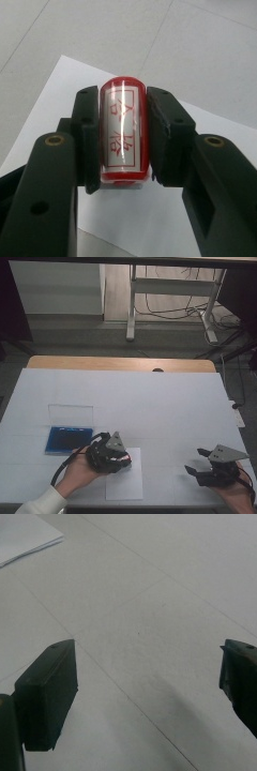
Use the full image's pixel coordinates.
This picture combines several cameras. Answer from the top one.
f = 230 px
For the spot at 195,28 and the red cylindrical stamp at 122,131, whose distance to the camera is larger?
spot at 195,28
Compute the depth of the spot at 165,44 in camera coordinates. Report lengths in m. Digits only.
0.184
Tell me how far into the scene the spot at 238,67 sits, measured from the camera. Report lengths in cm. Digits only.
18.6
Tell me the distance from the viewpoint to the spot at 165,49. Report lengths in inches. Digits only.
7.2
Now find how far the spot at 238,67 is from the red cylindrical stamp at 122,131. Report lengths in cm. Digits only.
13.1
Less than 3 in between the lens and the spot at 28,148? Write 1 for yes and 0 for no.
0
